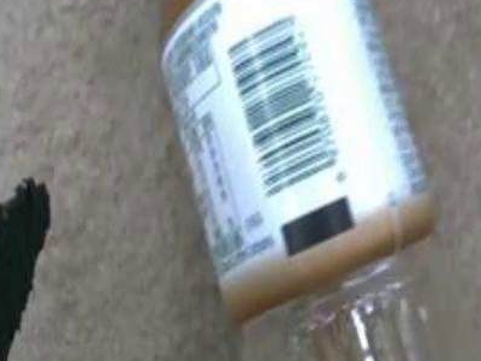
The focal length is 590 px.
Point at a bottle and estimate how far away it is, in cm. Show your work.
Pixel: (315, 206)
Opposite edges: (204, 220), (420, 162)
Size in pixels = sqrt((420 - 204)**2 + (220 - 162)**2) = 224 px
True size ~ 4.9 cm
Distance from the camera = focal length * true size / size in pixels = 590 * 4.9 / 224 = 12.9 cm
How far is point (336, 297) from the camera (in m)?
0.118
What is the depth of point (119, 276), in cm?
16.6
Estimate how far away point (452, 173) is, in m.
0.173
